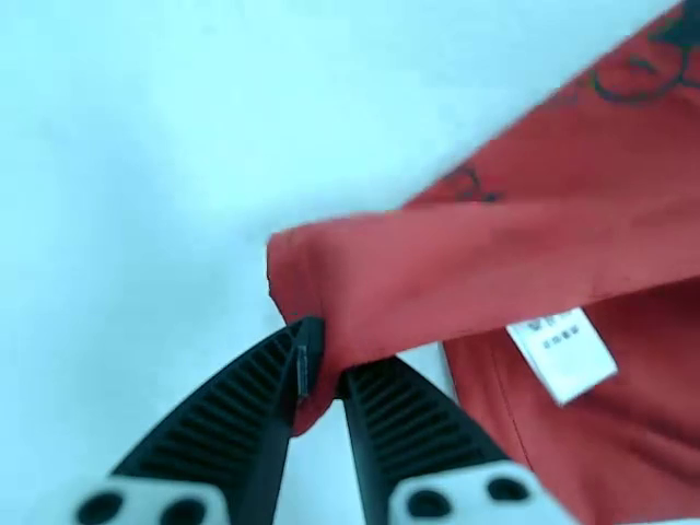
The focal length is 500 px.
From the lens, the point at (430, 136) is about 20.3 centimetres away.
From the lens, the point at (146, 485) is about 7.5 centimetres away.
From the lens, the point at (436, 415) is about 9.6 centimetres away.
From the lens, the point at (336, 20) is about 19.7 centimetres away.
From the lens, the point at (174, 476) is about 8.0 centimetres away.
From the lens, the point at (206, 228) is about 22.6 centimetres away.
